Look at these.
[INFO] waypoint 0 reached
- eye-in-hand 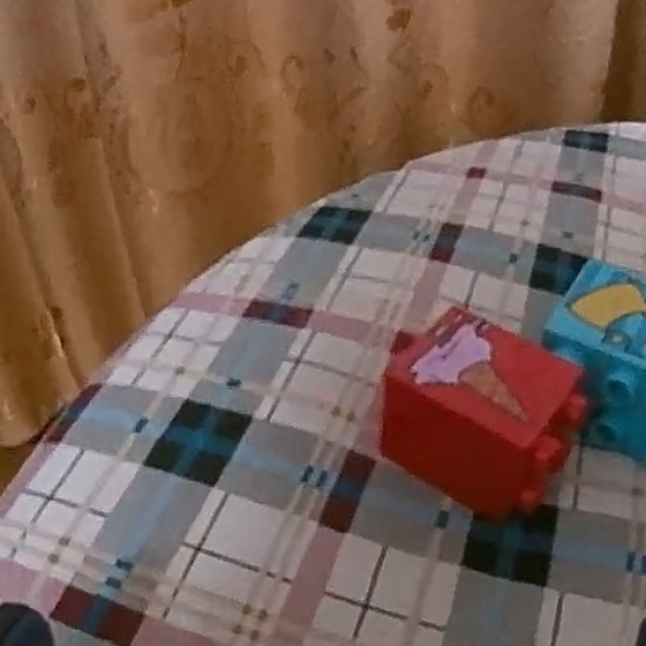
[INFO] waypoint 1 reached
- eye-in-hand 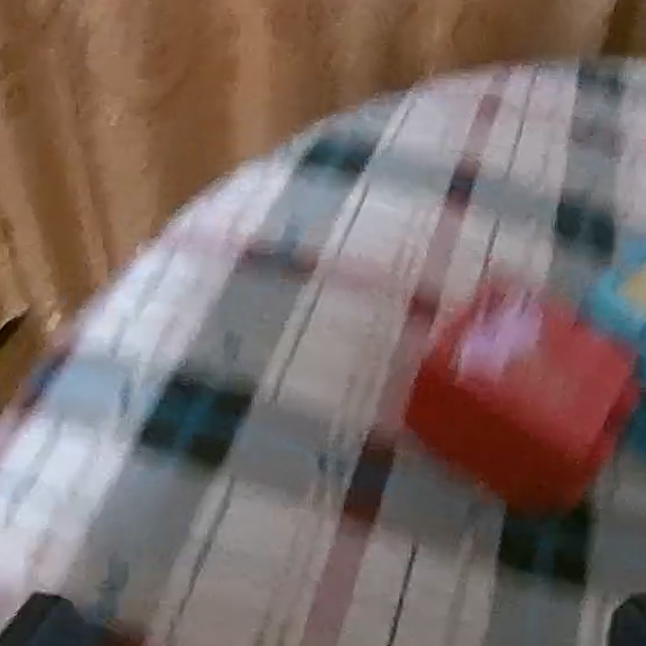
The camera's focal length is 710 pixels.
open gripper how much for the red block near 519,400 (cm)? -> The red block near 519,400: about 4.4 centimeters.
